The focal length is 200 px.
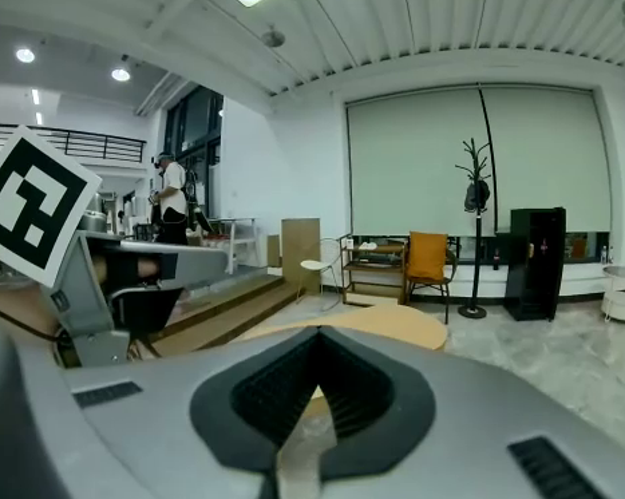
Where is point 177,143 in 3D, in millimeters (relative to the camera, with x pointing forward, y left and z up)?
(4733, 3937, 2945)

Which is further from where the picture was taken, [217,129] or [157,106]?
[157,106]

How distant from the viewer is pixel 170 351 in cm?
131.8

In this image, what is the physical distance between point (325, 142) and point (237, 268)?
2.225 meters

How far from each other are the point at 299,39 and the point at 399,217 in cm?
237.8

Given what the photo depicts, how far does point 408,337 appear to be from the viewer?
87.8 centimetres

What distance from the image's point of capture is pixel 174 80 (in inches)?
151.79

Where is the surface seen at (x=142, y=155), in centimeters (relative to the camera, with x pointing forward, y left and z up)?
(535.1, 592.3, 306.7)

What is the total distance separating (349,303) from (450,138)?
2.299 metres

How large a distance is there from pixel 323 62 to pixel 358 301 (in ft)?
9.760

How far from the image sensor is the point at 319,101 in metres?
2.379

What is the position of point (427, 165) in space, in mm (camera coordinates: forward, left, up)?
(2068, -1375, 983)

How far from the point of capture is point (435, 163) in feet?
6.630

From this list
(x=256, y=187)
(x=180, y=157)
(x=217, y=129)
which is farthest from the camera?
(x=180, y=157)

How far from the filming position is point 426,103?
1.910m

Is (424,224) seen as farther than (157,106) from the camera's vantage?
No

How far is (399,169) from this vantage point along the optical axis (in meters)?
2.240

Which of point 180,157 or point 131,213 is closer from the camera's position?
point 180,157

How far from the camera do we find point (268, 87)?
7.839ft

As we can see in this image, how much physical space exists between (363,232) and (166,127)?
6.950 metres

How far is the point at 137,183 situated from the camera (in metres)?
5.712

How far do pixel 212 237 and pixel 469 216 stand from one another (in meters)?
3.659

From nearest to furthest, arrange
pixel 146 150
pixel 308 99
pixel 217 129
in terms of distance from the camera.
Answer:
pixel 308 99, pixel 217 129, pixel 146 150
